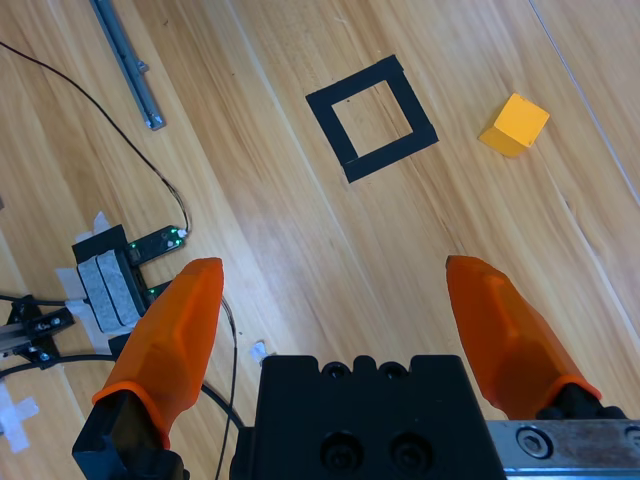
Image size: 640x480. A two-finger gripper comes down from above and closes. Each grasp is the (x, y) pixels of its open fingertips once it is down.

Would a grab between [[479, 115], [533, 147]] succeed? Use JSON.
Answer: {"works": true}

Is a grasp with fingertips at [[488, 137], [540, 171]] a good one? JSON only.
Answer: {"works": false, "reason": "finger_hits_object"}

